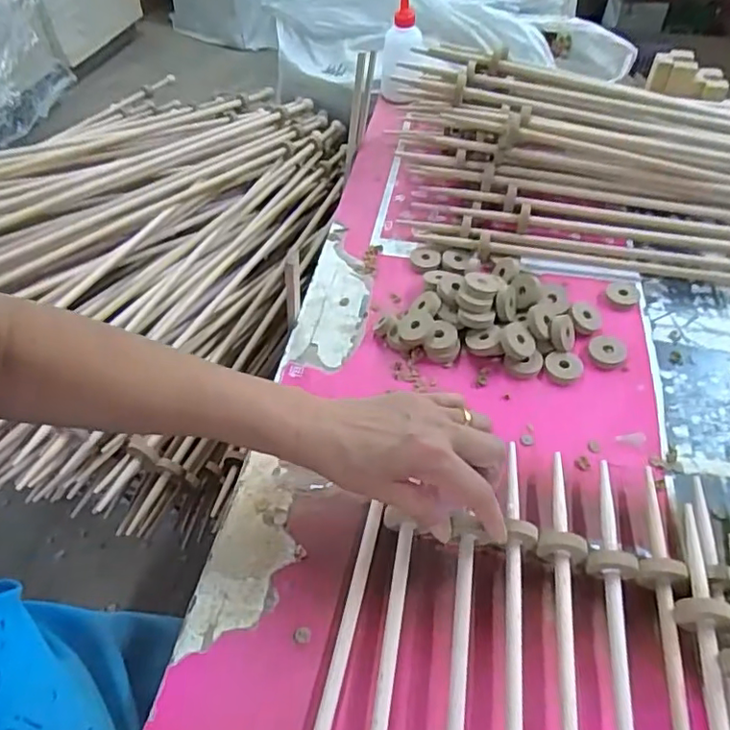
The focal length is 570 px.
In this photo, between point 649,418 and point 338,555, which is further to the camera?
point 649,418

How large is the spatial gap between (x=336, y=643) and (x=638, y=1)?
2.170 meters

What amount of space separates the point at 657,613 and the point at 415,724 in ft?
0.596

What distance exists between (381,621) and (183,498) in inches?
14.25

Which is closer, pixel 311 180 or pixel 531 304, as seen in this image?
pixel 531 304

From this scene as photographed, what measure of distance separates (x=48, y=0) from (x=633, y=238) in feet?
7.552

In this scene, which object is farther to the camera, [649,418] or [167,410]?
[649,418]

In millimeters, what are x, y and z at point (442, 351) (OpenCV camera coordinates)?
(73, -13, 542)

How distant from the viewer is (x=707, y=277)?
618 millimetres

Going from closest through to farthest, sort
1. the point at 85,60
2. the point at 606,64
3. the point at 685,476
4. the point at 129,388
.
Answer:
the point at 129,388 < the point at 685,476 < the point at 606,64 < the point at 85,60

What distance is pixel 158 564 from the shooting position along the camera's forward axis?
1.083m

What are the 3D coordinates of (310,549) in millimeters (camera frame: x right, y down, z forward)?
(-41, 141, 435)

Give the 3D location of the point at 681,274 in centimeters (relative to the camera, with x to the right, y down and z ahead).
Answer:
(34.3, -9.8, 62.0)

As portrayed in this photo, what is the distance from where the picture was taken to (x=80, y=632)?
1.399 ft

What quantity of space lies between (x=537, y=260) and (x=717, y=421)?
0.238 m

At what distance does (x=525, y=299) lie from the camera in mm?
564

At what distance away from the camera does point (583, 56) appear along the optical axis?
91.7cm

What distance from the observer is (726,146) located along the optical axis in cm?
64.5

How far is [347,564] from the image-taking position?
0.426m

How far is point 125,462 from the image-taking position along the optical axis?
2.056ft

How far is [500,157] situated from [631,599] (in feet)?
1.530

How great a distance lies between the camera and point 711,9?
6.109 ft

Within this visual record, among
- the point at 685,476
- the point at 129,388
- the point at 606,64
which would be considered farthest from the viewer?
the point at 606,64
